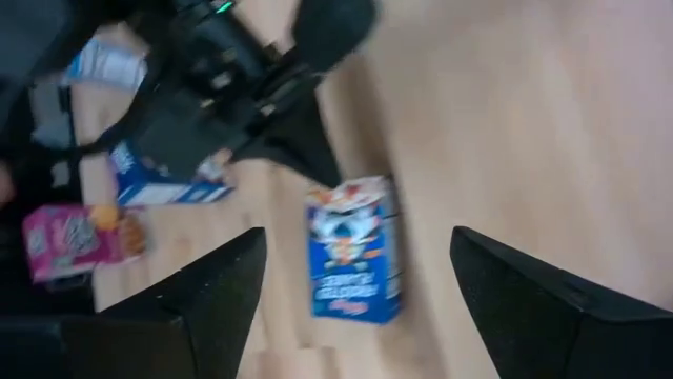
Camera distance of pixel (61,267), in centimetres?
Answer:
38.4 cm from the camera.
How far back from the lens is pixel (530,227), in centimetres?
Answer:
Maybe 22.7 cm.
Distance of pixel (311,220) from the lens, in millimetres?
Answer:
Roughly 307 mm.
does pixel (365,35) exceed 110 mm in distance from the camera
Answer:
Yep.
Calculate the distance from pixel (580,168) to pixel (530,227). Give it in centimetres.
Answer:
Approximately 4.8 cm.
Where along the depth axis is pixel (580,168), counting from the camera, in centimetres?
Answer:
Estimated at 21.5 cm.
